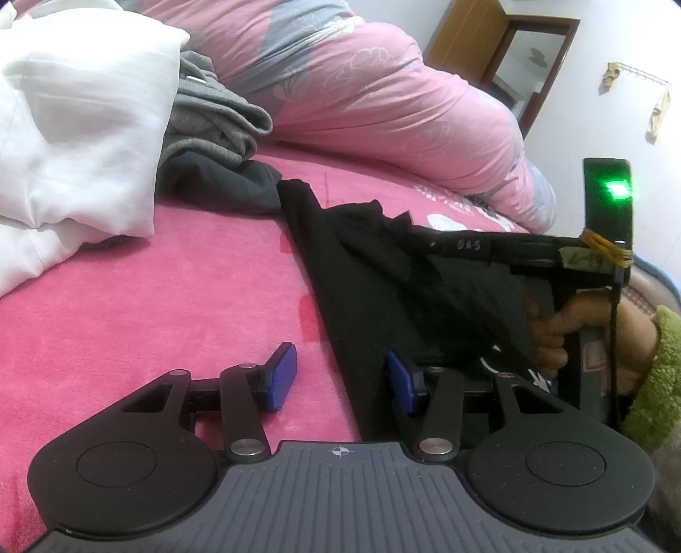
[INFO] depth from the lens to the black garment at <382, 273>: 22 cm
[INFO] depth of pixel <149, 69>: 13 cm
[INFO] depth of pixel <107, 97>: 11 cm
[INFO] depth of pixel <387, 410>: 13 cm
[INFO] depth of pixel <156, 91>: 14 cm
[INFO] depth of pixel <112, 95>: 12 cm
